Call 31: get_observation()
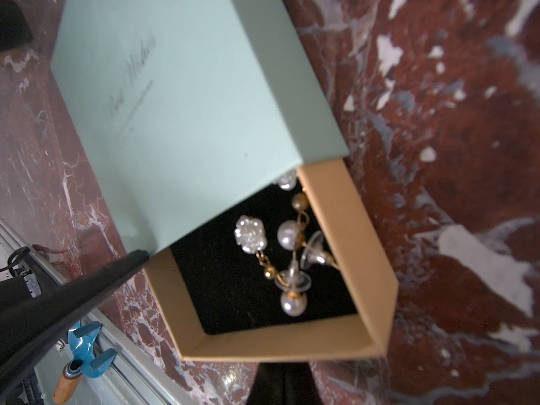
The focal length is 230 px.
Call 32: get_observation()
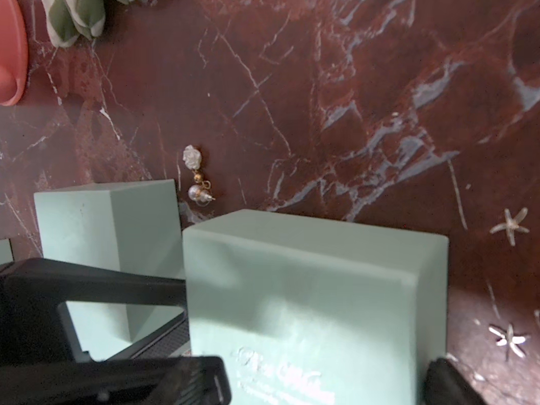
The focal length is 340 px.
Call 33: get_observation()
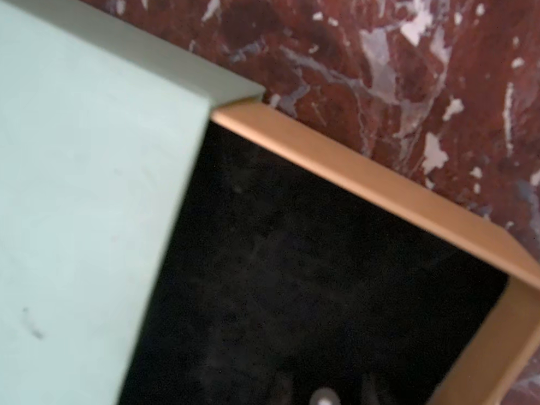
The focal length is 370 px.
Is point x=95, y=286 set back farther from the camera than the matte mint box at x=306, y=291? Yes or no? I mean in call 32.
Yes

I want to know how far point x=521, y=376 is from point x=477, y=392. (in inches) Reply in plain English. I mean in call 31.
Roughly 0.5 inches.

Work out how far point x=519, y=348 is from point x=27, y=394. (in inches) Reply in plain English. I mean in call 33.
My estimate is 4.1 inches.

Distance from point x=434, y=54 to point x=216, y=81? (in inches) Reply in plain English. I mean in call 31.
I get 2.3 inches.

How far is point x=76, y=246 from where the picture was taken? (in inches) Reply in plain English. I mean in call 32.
Point x=76, y=246 sits about 8.1 inches away.

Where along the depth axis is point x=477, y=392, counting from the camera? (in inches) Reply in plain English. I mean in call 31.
Depth: 2.6 inches.

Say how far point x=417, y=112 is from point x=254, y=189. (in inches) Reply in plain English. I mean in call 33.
About 1.8 inches apart.

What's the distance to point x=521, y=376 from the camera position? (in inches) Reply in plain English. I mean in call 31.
It's roughly 2.4 inches from the lens.

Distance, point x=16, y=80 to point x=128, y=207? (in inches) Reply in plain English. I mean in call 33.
Around 1.1 inches, point to point.

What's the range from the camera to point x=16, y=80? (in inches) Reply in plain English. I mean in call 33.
Point x=16, y=80 sits about 2.8 inches away.

